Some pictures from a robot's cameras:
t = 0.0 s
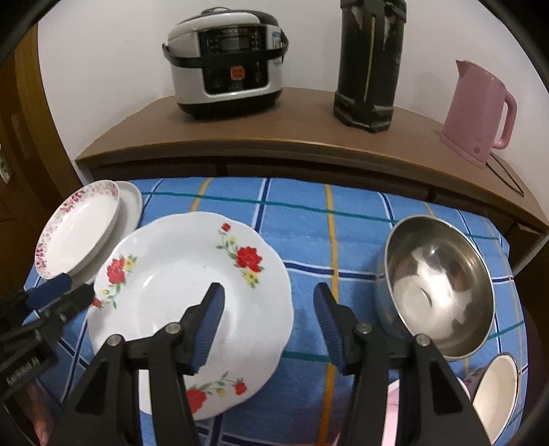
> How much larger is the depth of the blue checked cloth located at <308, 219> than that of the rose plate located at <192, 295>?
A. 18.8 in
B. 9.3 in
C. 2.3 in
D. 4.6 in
C
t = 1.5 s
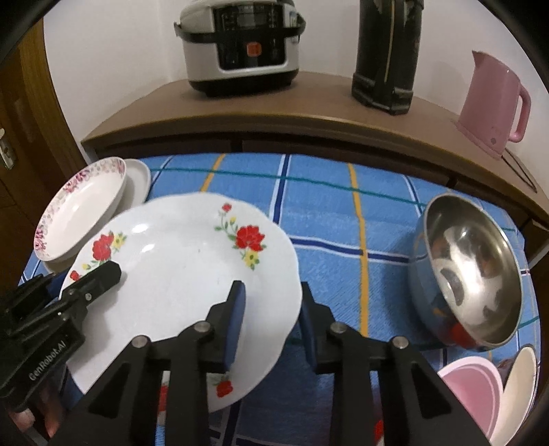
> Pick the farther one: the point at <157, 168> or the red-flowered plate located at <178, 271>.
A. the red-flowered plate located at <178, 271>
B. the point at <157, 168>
B
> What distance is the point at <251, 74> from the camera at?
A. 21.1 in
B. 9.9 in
B
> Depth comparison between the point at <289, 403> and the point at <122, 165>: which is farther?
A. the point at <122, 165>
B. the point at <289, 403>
A
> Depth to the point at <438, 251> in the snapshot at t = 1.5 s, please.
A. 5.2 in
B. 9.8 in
A
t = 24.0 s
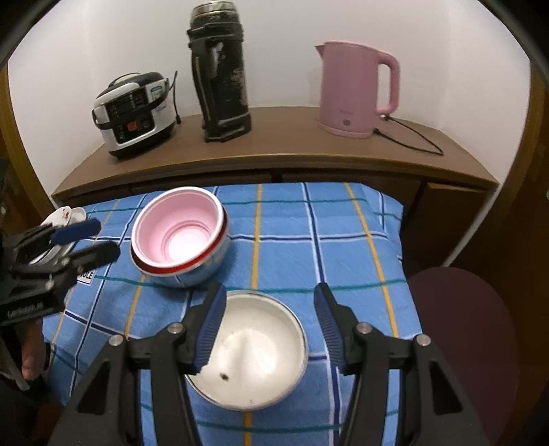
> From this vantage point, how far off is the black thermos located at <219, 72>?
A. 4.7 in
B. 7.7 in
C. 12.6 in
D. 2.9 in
C
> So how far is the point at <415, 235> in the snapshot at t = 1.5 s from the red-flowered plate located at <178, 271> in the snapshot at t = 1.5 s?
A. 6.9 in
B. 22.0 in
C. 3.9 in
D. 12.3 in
A
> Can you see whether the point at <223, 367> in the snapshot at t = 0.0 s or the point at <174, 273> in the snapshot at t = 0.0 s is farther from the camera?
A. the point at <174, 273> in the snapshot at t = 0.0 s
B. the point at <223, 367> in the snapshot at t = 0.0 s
A
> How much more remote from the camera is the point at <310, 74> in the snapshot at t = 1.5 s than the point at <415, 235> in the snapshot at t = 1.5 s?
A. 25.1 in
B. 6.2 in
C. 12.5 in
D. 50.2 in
C
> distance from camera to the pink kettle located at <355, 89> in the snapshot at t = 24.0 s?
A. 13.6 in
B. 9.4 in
A
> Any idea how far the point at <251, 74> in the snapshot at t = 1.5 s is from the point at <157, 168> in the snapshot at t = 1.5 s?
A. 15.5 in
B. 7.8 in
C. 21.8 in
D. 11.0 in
B
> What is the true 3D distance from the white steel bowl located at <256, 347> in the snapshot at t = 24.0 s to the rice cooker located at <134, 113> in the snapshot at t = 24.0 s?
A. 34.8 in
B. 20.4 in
B
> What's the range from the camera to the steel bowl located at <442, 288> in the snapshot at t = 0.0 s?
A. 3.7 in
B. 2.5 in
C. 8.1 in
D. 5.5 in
D
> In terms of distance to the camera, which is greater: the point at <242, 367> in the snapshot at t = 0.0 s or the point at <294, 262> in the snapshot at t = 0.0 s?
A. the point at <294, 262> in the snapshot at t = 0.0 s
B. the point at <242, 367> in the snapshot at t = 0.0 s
A
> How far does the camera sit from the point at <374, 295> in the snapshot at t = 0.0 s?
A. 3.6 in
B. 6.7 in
B
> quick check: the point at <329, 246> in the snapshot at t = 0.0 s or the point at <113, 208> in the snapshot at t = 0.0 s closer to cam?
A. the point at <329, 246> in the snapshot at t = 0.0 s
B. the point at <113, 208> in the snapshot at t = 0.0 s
A
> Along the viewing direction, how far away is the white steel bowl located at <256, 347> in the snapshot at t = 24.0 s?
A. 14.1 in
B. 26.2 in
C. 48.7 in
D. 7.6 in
D
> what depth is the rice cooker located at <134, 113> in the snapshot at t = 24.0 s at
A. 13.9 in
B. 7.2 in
A
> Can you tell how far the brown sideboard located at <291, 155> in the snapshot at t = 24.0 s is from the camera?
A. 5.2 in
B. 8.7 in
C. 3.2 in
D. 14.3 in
D
